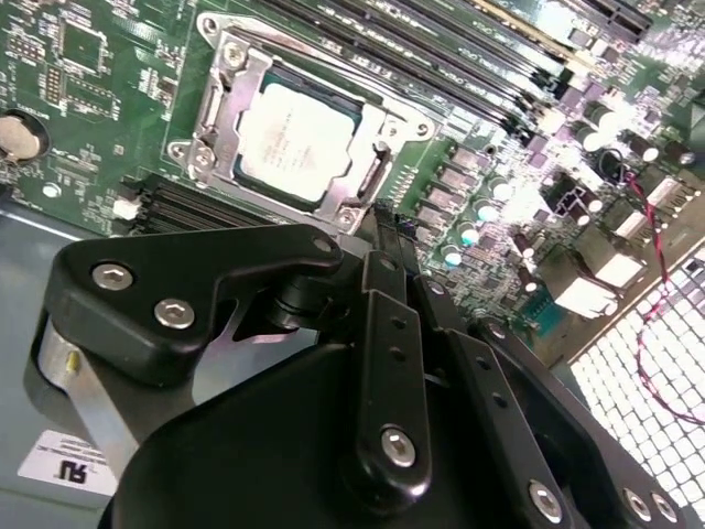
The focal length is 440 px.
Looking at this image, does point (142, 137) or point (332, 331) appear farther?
point (142, 137)

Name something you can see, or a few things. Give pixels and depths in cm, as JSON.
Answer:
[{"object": "green board", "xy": [89, 66], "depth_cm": 17.7}]

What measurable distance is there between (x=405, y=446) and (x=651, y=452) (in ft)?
0.50

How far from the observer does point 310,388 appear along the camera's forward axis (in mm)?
75

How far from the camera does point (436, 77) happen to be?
0.571 ft

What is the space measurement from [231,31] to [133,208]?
0.289 ft

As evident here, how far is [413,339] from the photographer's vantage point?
0.291ft

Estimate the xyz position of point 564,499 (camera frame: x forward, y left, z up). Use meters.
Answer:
(0.066, -0.033, -0.037)

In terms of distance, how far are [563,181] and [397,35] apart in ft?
0.32

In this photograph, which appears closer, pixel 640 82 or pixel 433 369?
pixel 433 369

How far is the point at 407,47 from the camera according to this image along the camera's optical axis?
6.60 inches

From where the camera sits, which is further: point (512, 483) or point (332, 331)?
point (332, 331)

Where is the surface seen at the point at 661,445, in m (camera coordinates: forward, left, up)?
(0.161, -0.116, -0.068)

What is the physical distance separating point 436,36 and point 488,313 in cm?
14.8

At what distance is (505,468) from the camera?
0.219ft

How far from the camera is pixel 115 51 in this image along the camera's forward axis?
174 millimetres

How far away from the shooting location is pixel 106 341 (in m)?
0.07

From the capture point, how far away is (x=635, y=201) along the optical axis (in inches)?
7.77
